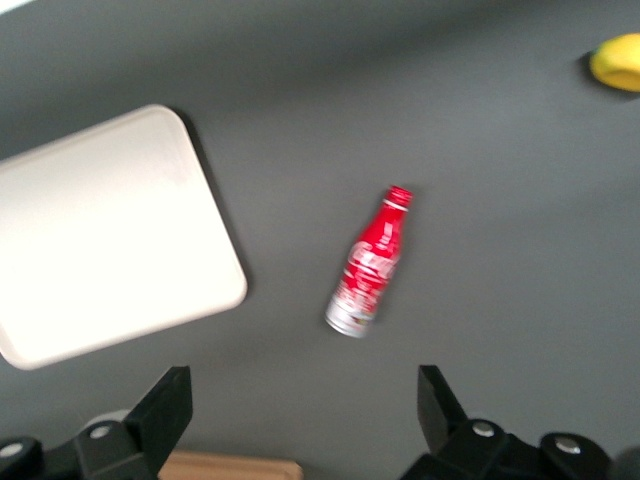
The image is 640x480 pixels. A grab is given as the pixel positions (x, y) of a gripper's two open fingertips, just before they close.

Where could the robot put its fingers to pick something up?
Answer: [[344, 248], [398, 268]]

